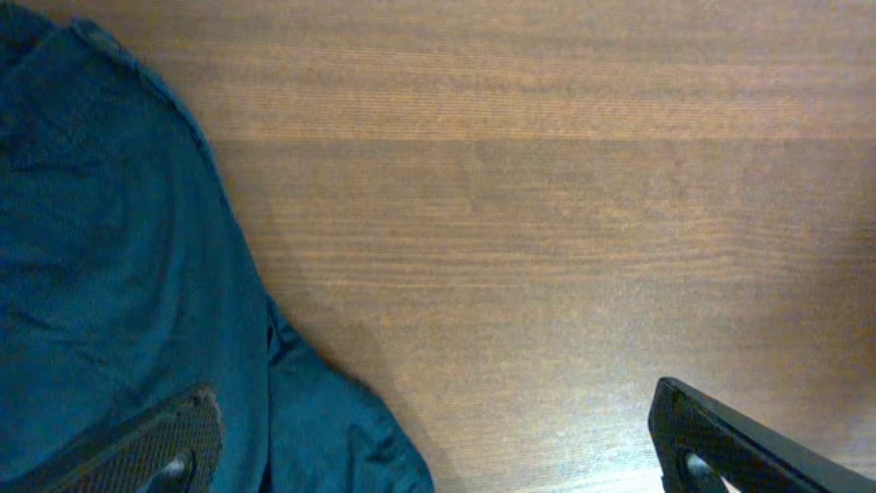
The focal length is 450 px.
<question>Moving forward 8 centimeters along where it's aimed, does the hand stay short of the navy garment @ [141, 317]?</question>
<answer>Yep</answer>
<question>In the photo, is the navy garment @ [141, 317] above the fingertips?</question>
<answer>Yep</answer>
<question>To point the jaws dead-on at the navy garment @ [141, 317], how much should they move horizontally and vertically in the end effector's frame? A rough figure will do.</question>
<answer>Left 7 inches / down 3 inches</answer>
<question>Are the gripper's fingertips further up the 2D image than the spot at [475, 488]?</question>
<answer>Yep</answer>
